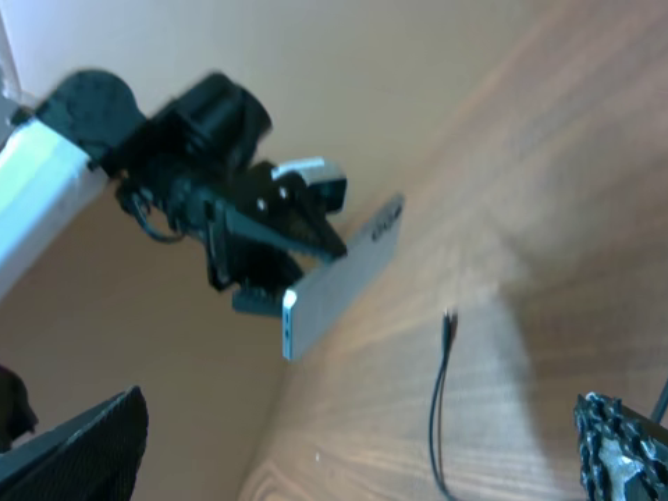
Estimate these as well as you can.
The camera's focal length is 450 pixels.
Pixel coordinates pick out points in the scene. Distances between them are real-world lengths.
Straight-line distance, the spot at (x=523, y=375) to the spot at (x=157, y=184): 0.309 m.
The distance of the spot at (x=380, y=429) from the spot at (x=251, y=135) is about 0.317 m.
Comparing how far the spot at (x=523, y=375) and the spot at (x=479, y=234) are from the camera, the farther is the spot at (x=479, y=234).
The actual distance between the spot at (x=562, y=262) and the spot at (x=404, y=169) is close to 0.532 m.
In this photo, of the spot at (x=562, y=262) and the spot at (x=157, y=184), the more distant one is the spot at (x=157, y=184).
